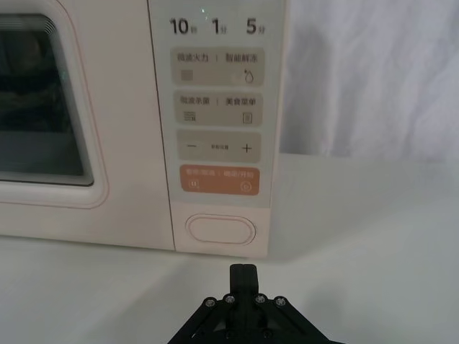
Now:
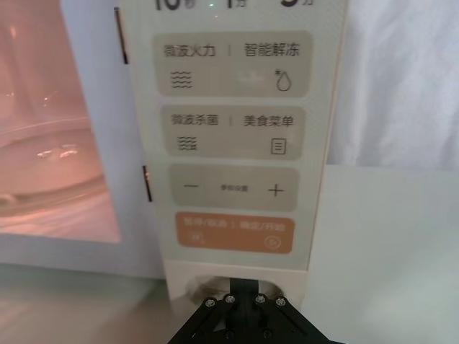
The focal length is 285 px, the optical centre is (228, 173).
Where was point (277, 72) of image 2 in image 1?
[245, 71]
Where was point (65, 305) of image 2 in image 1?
[92, 247]
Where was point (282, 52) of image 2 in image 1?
[247, 59]
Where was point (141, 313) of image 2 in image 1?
[150, 252]
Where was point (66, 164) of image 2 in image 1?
hidden
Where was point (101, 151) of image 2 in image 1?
[132, 122]
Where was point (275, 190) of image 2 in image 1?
[246, 148]
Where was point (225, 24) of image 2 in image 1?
[214, 42]
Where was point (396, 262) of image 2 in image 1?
[347, 222]
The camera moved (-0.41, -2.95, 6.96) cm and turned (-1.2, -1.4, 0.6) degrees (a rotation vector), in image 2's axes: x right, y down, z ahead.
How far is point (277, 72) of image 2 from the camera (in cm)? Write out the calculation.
Match in image 1: (245, 71)
Lens distortion: small
With the camera's turn undone = (245, 71) rotated by (1.2, 1.4, -0.6) degrees = (251, 64)
Disparity in x = 251 − 277 = -26 px
Pixels from centre = 251 − 228 = 23 px
Depth = (focal length × move right − pixels from centre × move ahead) ÷ disparity = (285 × (-0.41) − 23 × 6.96) ÷ (-26) = (-116.85 − 160.08) ÷ (-26) = -276.93 ÷ (-26) = 10.7 cm
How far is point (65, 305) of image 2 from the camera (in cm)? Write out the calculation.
Match in image 1: (92, 247)
Lens distortion: small
With the camera's turn undone = (92, 247) rotated by (1.2, 1.4, -0.6) degrees = (102, 241)
Disparity in y = 241 − 305 = -64 px
Pixels from centre = 241 − 173 = 68 px
Depth = (focal length × move down − pixels from centre × move ahead) ÷ disparity = (285 × (-2.95) − 68 × 6.96) ÷ (-64) = (-840.75 − 473.28) ÷ (-64) = -1314.03 ÷ (-64) = 20.5 cm
